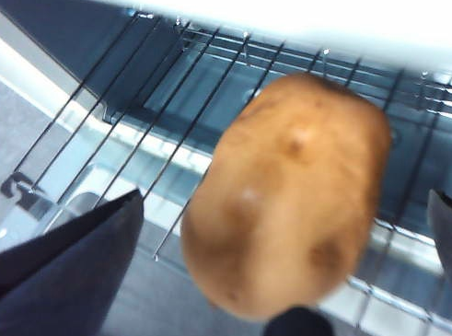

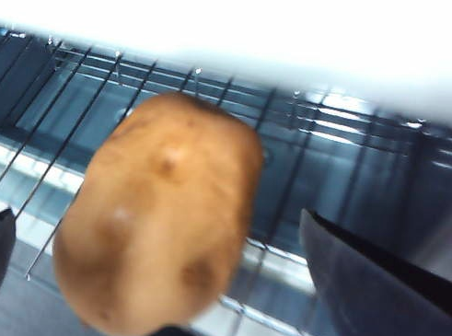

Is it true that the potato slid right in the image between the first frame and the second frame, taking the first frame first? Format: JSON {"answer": "no"}
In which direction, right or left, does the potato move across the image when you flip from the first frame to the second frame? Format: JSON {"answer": "left"}
